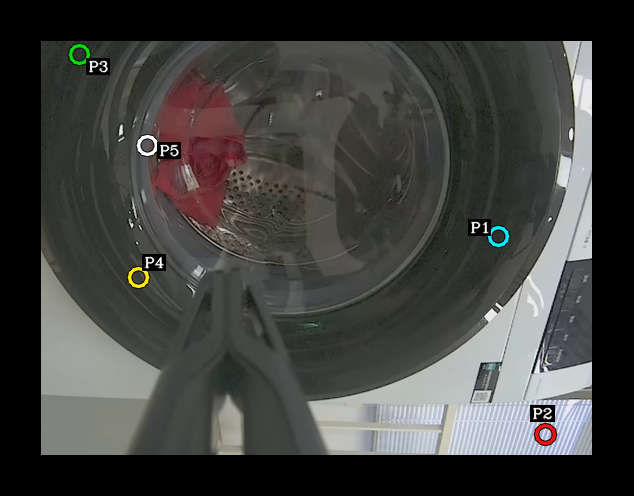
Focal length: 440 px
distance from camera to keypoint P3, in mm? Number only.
288
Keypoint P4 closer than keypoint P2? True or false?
true
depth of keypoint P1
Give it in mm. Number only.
390
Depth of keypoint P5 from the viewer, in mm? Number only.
391
